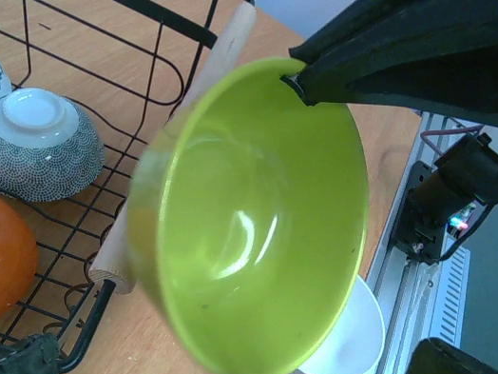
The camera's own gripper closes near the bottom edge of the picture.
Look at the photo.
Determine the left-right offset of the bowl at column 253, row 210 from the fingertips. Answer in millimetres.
right: 8 mm
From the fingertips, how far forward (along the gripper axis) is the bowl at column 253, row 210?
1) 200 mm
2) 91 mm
2
